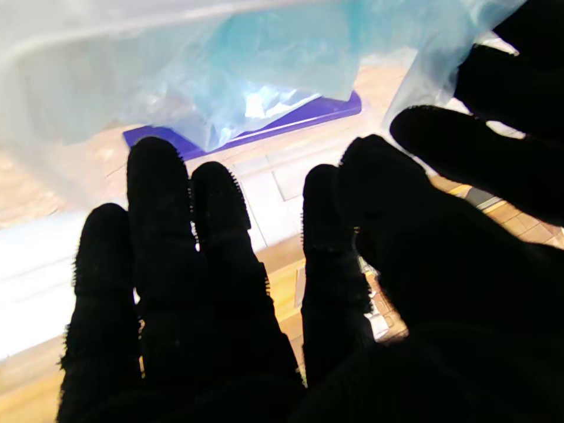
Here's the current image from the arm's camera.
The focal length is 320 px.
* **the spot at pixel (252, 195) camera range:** 17.3 inches
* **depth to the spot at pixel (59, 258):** 12.9 inches
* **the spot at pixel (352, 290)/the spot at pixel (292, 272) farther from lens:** the spot at pixel (292, 272)
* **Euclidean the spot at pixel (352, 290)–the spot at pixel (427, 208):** 2.2 inches
